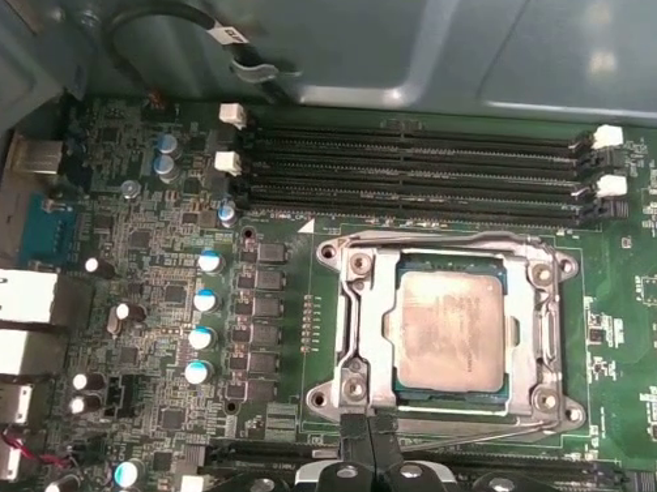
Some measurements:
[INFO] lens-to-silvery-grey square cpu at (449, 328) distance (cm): 19.0
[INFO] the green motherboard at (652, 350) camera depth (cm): 19.6
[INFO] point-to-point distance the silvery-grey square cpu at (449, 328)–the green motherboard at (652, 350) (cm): 8.1
